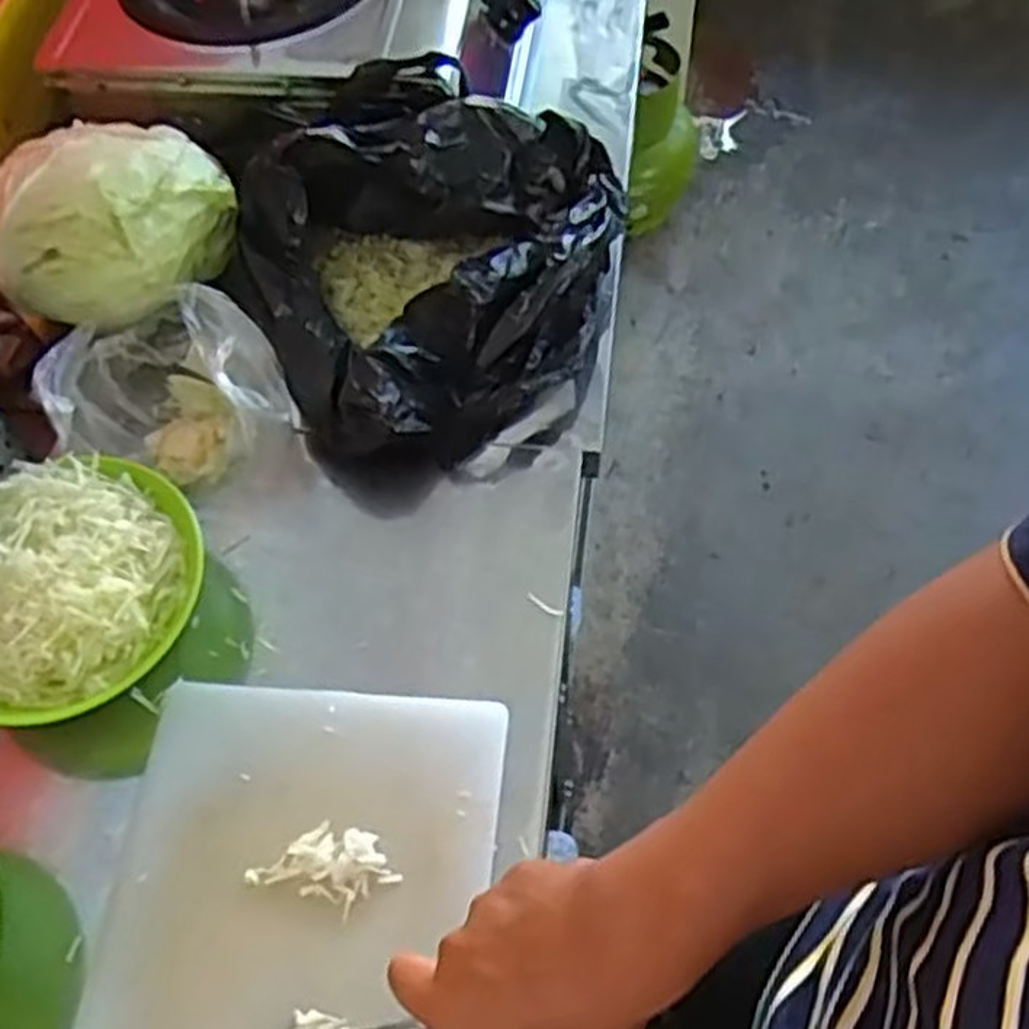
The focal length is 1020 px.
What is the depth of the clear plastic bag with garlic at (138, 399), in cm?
67.9
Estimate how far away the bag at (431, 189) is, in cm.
71.2
